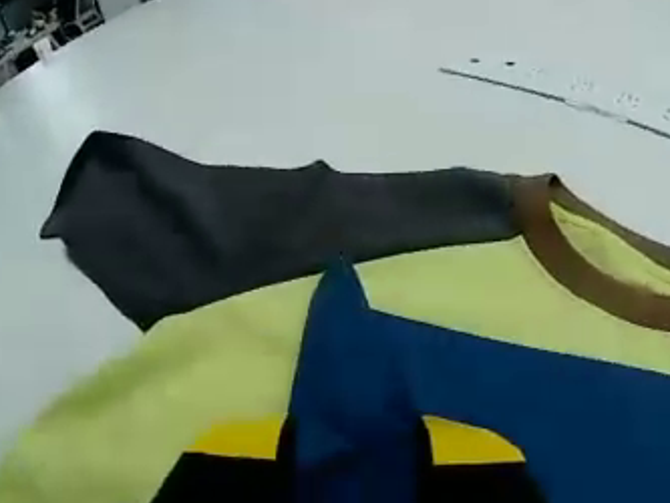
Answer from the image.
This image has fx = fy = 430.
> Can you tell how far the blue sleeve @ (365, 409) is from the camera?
about 6.0 inches
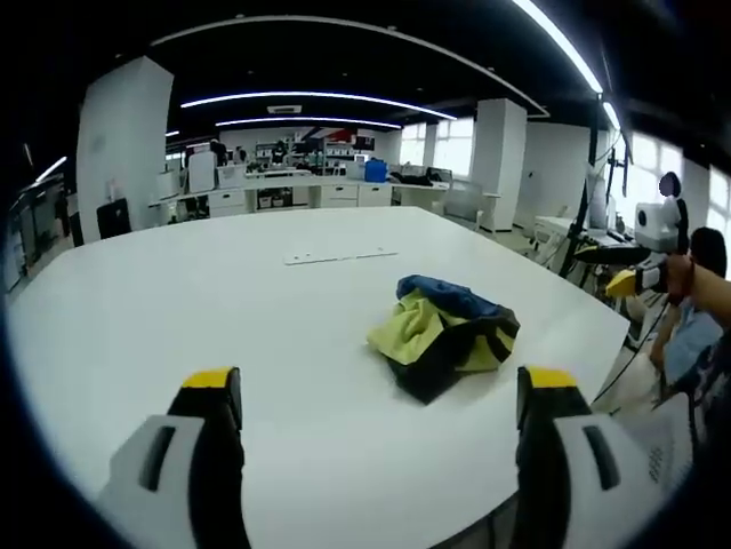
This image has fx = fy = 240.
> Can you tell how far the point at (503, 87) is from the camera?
about 111.2 inches
